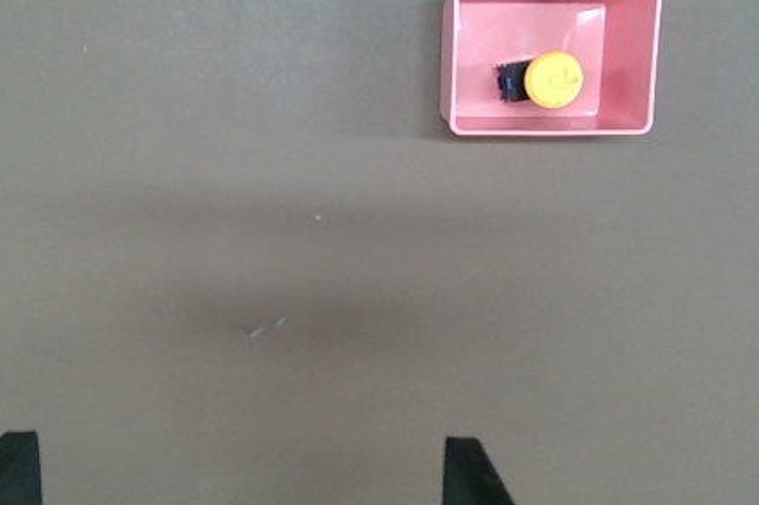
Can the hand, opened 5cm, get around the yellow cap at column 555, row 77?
yes
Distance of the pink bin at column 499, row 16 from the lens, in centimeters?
53.7
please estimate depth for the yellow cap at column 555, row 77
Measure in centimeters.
46.7
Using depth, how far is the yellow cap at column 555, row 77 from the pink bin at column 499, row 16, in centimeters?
9.5
